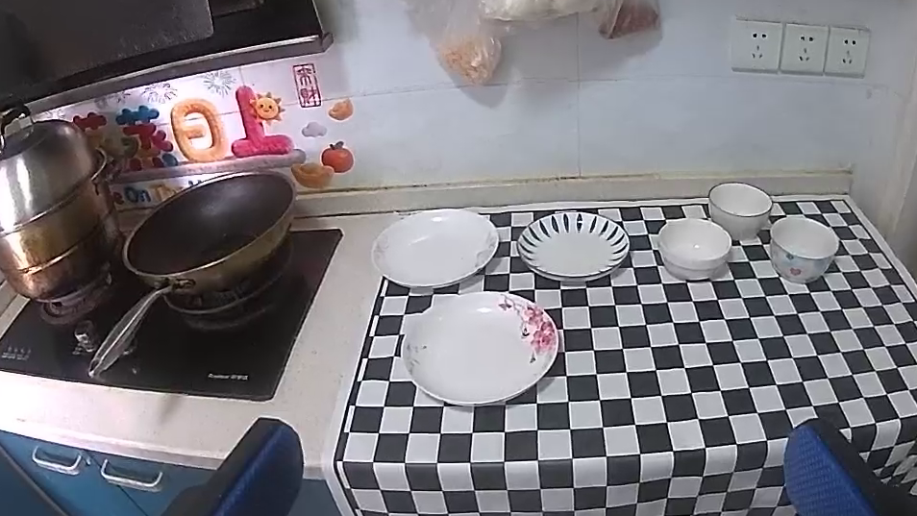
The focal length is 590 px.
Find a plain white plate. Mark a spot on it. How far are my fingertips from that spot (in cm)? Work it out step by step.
Where the fingertips would meet: pixel (535, 402), depth ≈ 13.1 cm
Plain white plate: pixel (436, 247), depth ≈ 98.8 cm
Ahead = object depth − fingertip depth = 98.8 − 13.1 = 85.7 cm
Right of the fingertips ≈ -16.9 cm
Down from the fingertips ≈ -3.9 cm
Total distance = √(ahead² + right² + down²) = √(85.7² + (-16.9)² + (-3.9)²) = 87.4 cm
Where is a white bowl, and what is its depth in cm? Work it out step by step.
Pixel: (693, 247)
Edge pixels: (656, 248), (731, 248)
Apparent size = 731 − 656 = 75 px
Actual size ≈ 12.0 cm
Distance = focal length × actual size / apparent size = 590 × 12.0 / 75 = 94.4 cm
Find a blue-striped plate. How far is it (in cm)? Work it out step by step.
Pixel: (573, 247)
Edge pixels: (517, 247), (629, 247)
Apparent size = 629 − 517 = 112 px
Actual size ≈ 18.3 cm
Distance = focal length × actual size / apparent size = 590 × 18.3 / 112 = 96.4 cm
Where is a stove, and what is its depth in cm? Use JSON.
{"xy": [172, 322], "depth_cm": 83.5}
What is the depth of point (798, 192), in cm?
107.7
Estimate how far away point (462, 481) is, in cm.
64.9
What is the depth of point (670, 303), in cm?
85.3
